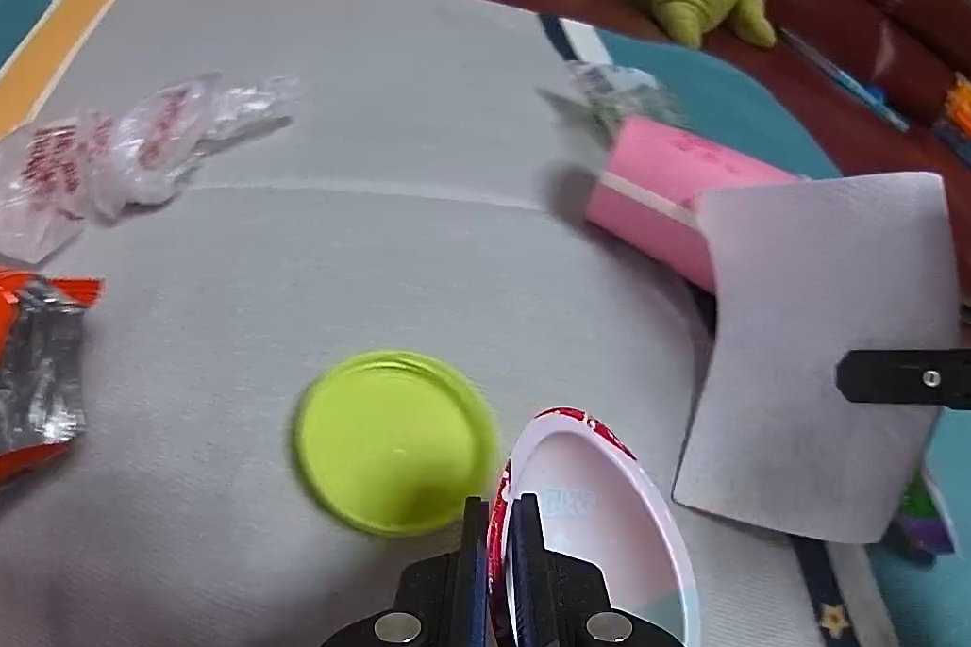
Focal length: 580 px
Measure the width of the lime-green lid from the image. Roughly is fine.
0.06 m

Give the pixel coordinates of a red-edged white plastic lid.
(597,514)

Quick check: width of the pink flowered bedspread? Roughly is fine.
Not in the image

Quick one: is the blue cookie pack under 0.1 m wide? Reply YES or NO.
Not in view

